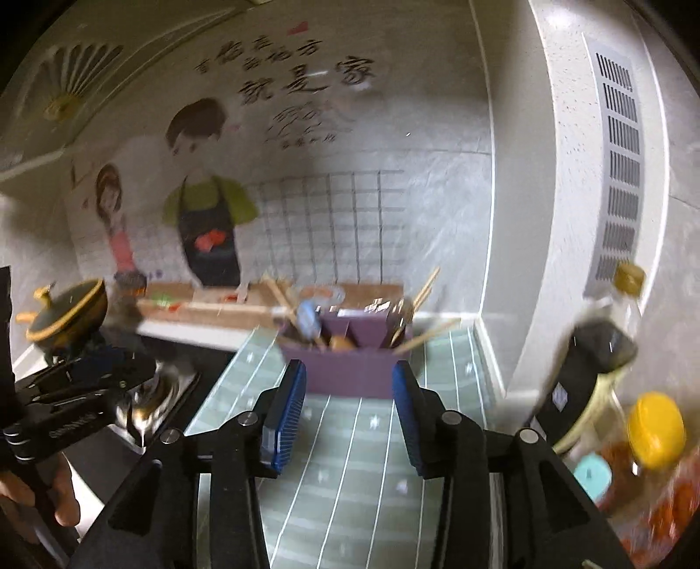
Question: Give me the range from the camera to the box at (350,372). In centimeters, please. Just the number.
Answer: 36.6

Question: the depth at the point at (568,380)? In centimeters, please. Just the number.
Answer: 19.2

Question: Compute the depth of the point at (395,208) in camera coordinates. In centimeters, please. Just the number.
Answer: 40.9

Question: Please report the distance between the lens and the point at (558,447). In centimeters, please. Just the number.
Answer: 20.4

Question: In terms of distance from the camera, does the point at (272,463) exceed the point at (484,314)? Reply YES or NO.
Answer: NO

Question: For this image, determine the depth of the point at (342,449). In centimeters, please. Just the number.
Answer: 31.7

